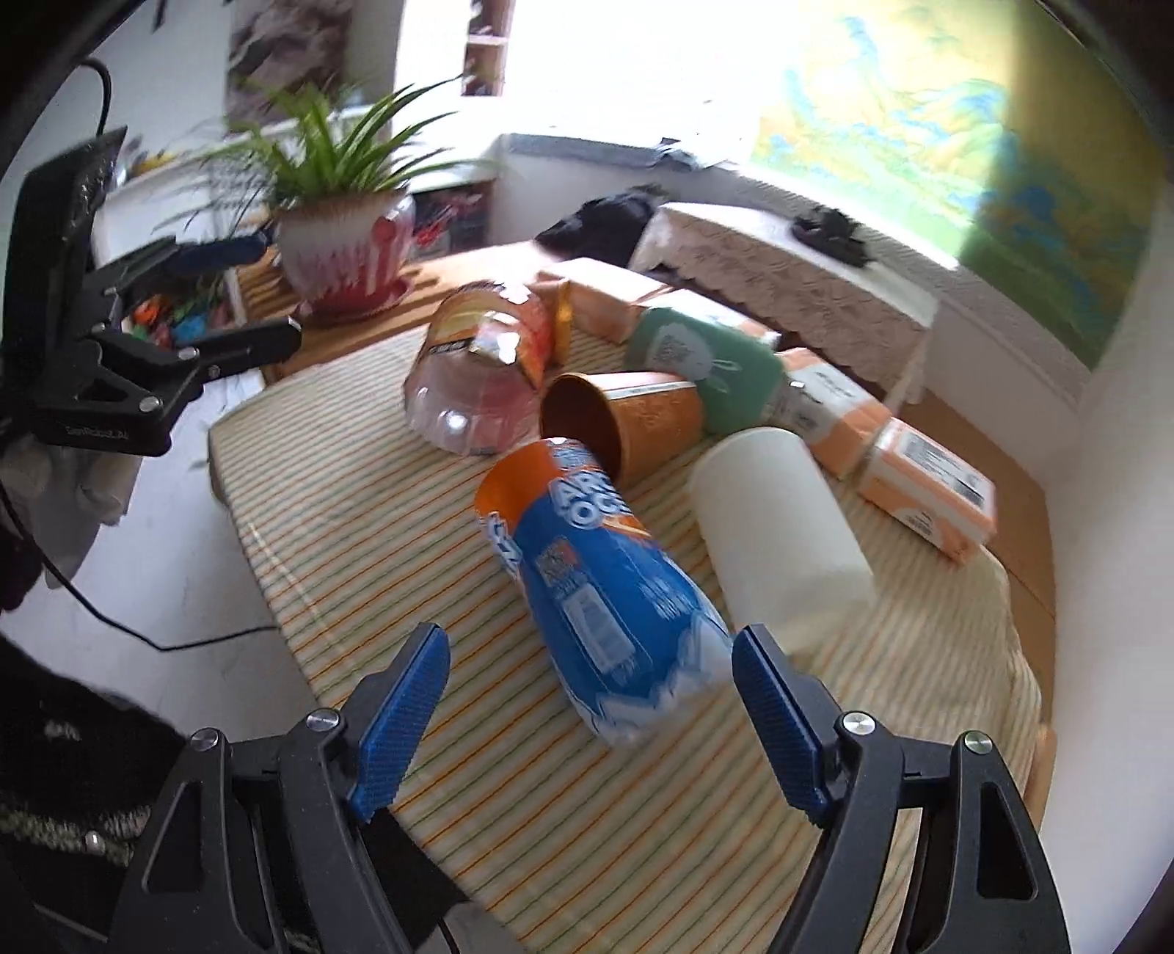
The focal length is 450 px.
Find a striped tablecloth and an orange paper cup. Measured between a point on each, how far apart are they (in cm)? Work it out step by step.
Striped tablecloth: pixel (412, 558), depth ≈ 22.7 cm
Orange paper cup: pixel (624, 426), depth ≈ 22.4 cm
Offset across the image ≈ 13.1 cm
Depth offset = 22.7 − 22.4 = 0.3 cm
Total distance = √(offset across the image² + depth offset²) = √(13.1² + 0.3²) = 13.1 cm
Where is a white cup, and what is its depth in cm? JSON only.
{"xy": [778, 529], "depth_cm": 18.7}
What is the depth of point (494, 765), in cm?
16.6
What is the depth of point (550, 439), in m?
0.201
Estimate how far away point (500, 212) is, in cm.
225.4
